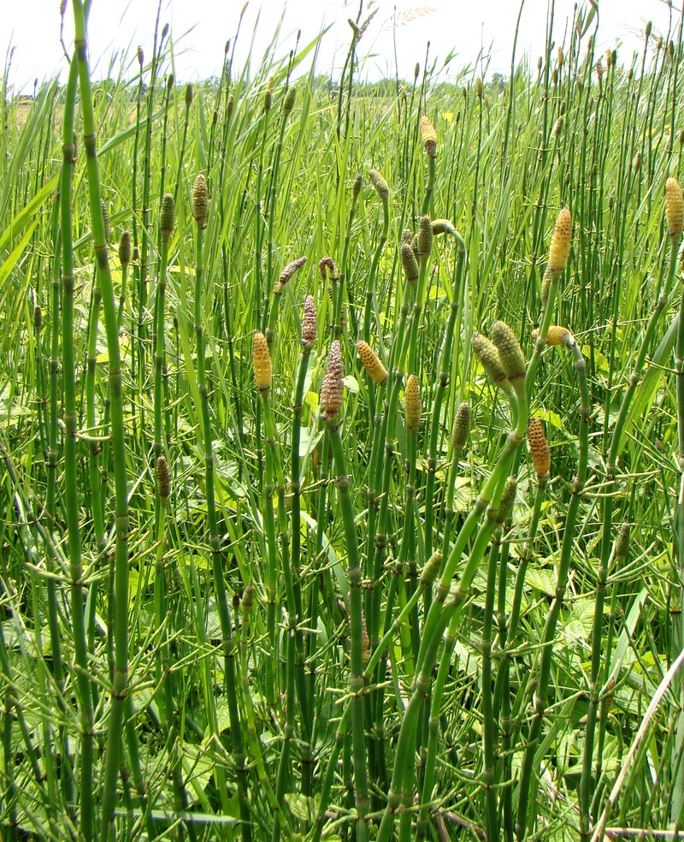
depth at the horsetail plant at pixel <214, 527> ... 50.1 centimeters
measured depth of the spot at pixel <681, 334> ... 47.8 centimeters
